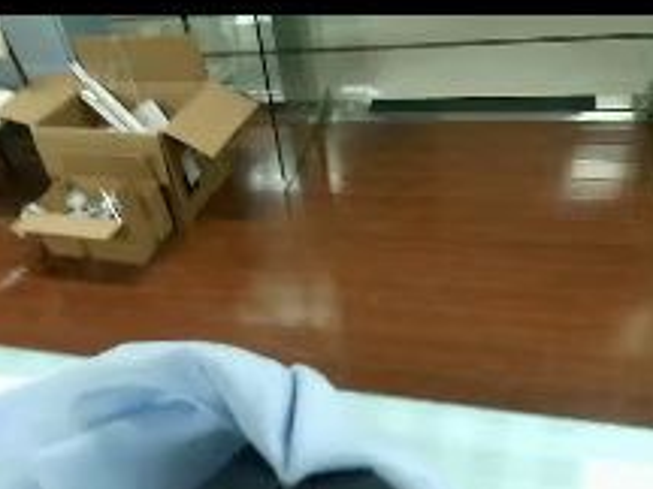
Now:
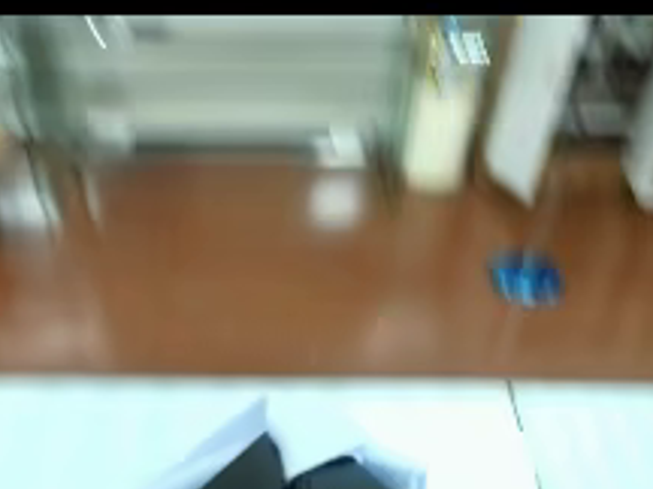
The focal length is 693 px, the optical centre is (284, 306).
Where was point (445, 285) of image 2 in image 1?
out of view
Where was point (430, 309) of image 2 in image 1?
out of view
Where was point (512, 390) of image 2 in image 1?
out of view
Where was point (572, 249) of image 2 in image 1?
out of view
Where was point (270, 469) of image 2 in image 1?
on the gripper
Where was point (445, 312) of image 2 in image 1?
out of view
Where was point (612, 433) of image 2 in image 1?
out of view
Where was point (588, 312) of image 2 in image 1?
out of view
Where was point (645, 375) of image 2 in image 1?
out of view
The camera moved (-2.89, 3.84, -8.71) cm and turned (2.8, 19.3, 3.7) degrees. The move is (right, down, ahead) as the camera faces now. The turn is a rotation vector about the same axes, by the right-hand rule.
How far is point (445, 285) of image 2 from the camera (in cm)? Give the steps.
Match in image 1: out of view, so can't triangulate
Depth ≈ 86.1 cm
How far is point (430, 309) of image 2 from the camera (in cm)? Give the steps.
Match in image 1: out of view, so can't triangulate
Depth ≈ 82.4 cm
